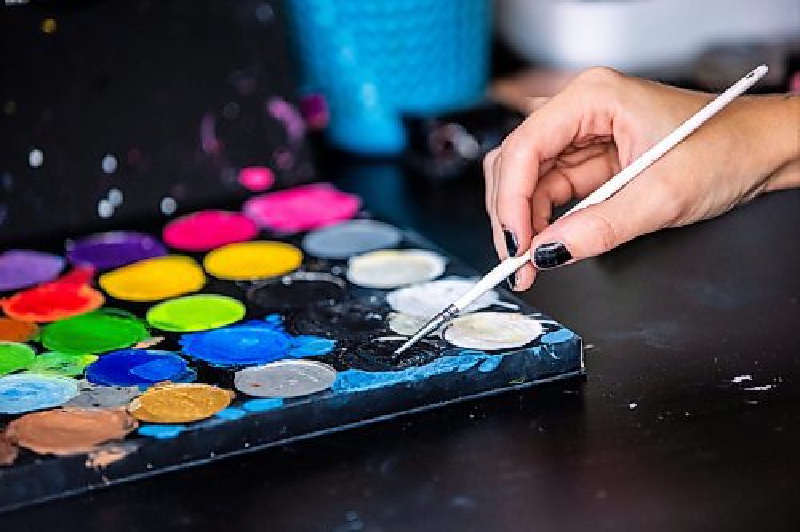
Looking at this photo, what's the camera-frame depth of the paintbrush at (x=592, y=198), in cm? 71.7 cm
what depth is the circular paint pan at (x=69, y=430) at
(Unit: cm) 66.6 cm
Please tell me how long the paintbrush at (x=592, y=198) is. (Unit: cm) 16.3 cm
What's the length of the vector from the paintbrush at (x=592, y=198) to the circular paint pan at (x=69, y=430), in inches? 7.7 in
